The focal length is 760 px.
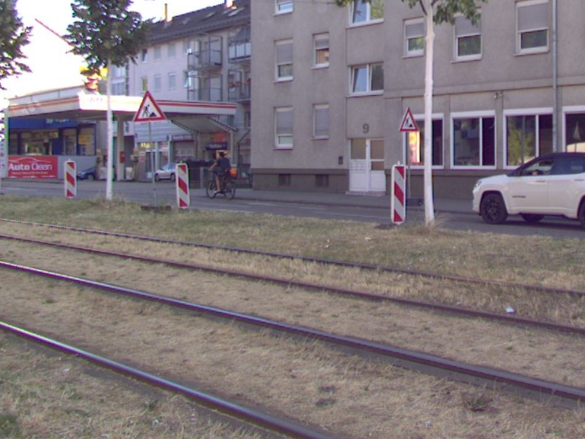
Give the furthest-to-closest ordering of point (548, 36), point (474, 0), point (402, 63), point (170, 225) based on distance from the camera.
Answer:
point (402, 63), point (548, 36), point (170, 225), point (474, 0)

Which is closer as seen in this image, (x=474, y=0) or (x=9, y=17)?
(x=474, y=0)

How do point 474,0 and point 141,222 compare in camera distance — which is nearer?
point 474,0

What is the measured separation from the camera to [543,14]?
2176 cm

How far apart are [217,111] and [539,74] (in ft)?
113

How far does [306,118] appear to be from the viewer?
98.7ft

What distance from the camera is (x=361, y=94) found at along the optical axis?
2791cm

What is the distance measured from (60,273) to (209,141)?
52.8 metres

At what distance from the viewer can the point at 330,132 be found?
2905cm

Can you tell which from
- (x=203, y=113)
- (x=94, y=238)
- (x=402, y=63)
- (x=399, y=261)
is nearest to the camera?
(x=399, y=261)

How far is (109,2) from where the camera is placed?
20562mm

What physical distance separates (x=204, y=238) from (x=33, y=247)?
8.93 feet

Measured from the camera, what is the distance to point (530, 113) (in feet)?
73.5

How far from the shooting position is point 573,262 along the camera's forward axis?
9.36 m

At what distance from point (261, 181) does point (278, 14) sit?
6.81 m

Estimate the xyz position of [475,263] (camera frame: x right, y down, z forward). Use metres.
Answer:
(2.38, 0.57, 9.78)

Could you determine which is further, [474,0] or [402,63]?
[402,63]

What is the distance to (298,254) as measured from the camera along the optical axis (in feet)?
37.6

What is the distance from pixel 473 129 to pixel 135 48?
13.9 meters

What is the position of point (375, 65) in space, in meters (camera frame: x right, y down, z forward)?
(3.04, -5.46, 27.42)

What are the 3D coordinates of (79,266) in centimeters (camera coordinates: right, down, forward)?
(-278, 58, 1080)

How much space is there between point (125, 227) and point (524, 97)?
12.6 meters

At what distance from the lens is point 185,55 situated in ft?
215
